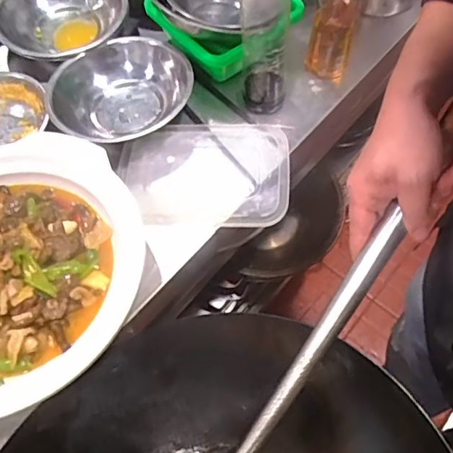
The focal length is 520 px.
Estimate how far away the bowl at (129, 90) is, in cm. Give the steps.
Edge pixels: (46, 90), (192, 90)
Physical size ≈ 18.9 cm
Apparent size = 192 − 46 = 146 px
Distance = focal length × physical size / apparent size = 520 × 18.9 / 146 = 67.3 cm
